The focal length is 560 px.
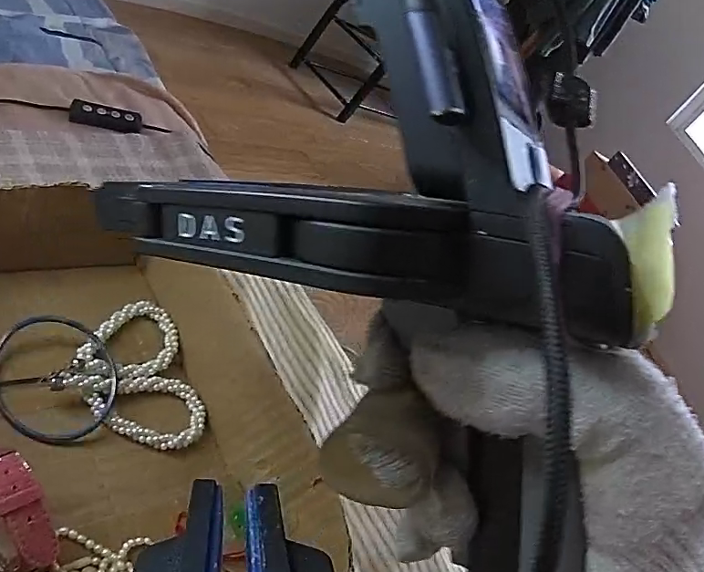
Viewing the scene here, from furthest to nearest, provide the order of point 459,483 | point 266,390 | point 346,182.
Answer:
point 346,182, point 266,390, point 459,483

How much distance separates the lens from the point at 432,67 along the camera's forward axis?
0.11m

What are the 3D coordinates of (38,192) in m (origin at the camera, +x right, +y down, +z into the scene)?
(-0.171, -0.057, 0.276)

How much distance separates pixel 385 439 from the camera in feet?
0.45

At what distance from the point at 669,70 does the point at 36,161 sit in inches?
128.10

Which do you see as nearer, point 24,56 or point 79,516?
point 79,516

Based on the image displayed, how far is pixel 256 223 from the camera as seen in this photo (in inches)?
4.61

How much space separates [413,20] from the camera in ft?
0.37

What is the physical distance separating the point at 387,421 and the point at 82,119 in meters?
0.43

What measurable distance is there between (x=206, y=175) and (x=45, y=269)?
0.21m

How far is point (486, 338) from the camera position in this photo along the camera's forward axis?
120 millimetres

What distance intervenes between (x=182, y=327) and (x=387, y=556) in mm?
206

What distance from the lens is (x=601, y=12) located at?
1.86 metres

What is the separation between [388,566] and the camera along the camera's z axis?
34.6 centimetres

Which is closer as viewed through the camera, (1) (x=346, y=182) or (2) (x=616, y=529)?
(2) (x=616, y=529)

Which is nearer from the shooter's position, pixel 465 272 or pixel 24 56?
pixel 465 272

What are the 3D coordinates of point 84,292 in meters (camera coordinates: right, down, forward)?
(-0.164, 0.001, 0.320)

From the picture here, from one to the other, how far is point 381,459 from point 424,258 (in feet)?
0.18

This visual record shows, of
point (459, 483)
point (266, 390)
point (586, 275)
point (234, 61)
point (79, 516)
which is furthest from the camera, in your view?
point (234, 61)

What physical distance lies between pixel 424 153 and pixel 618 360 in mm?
62

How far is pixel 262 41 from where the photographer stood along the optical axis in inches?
76.15

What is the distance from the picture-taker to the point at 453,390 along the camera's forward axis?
0.403ft

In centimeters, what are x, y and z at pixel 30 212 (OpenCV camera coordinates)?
(-17.8, -4.7, 27.9)
